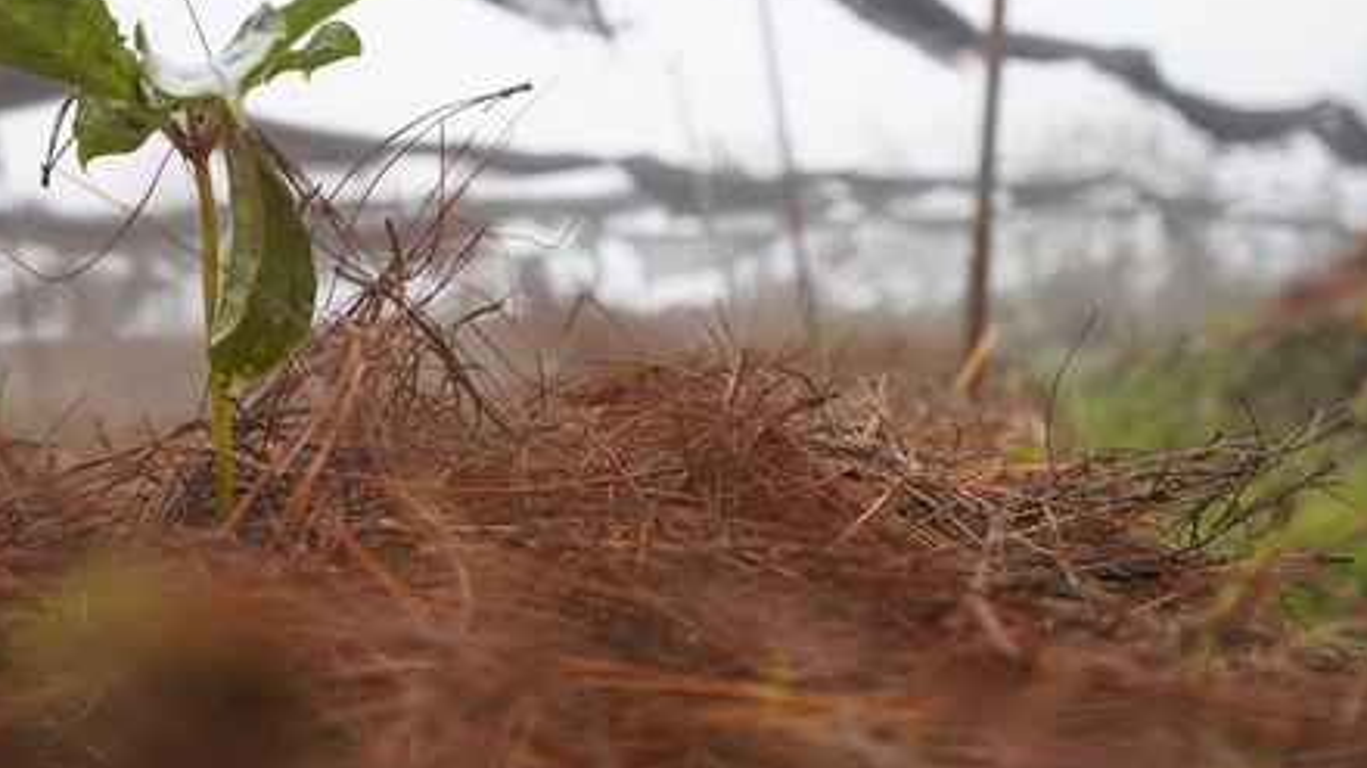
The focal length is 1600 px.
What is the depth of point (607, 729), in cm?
35.6
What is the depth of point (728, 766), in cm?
34.6
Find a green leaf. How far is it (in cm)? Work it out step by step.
Pixel: (259, 265)
Edge pixels: (256, 132), (259, 377)
Span in the image = sqrt((259 - 256)**2 + (377 - 132)**2) = 245 px
Actual span ~ 7.4 cm
Depth = focal length * actual span / span in the image = 1600 * 7.4 / 245 = 48.3 cm
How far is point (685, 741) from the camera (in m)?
0.353
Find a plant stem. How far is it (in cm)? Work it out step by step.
Pixel: (209, 315)
Edge pixels: (200, 132), (225, 520)
Span in the image = sqrt((225 - 200)**2 + (520 - 132)**2) = 389 px
Actual span ~ 12.0 cm
Depth = focal length * actual span / span in the image = 1600 * 12.0 / 389 = 49.4 cm
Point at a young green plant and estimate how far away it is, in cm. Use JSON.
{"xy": [187, 107], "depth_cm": 48.8}
